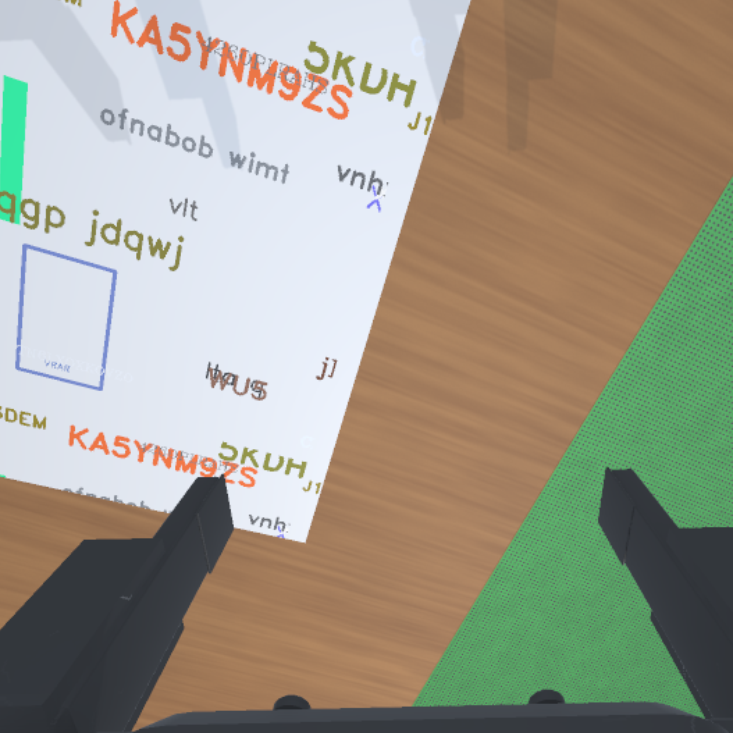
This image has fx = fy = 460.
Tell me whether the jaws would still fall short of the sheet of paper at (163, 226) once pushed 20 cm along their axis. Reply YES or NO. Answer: NO
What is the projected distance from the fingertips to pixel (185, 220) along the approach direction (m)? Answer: 0.100
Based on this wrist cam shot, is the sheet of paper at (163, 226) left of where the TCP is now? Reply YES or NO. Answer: YES
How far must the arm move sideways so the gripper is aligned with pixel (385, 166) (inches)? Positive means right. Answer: -0.5
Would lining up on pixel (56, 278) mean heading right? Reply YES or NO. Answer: NO
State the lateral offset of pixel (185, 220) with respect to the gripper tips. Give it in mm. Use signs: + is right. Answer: -98
